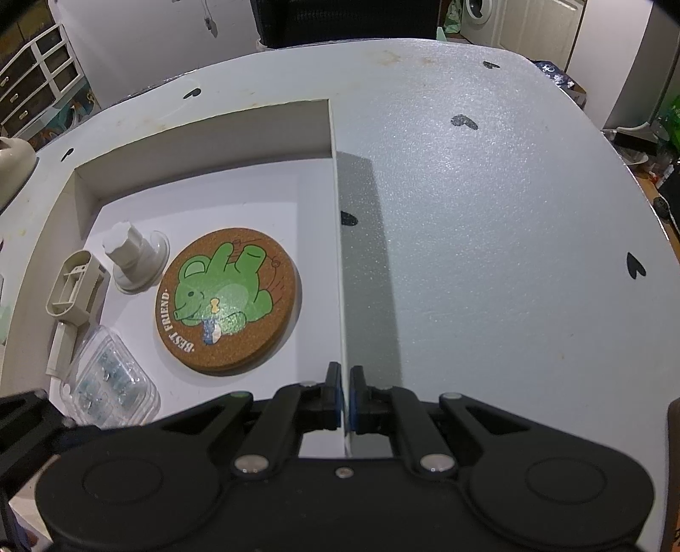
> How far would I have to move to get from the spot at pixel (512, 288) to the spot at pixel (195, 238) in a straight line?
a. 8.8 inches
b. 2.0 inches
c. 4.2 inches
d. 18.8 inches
a. 8.8 inches
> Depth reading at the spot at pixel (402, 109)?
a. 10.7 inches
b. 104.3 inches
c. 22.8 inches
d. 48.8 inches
a. 10.7 inches
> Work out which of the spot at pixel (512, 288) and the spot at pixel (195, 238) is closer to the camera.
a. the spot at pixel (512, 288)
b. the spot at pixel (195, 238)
a. the spot at pixel (512, 288)
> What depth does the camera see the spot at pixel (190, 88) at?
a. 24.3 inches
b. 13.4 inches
b. 13.4 inches
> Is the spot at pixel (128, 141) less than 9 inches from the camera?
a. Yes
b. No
b. No
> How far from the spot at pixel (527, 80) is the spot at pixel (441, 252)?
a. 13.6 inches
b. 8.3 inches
a. 13.6 inches
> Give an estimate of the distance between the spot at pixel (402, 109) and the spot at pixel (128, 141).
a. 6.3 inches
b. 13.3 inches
b. 13.3 inches
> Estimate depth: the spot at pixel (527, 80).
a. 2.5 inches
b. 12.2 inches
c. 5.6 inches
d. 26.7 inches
b. 12.2 inches
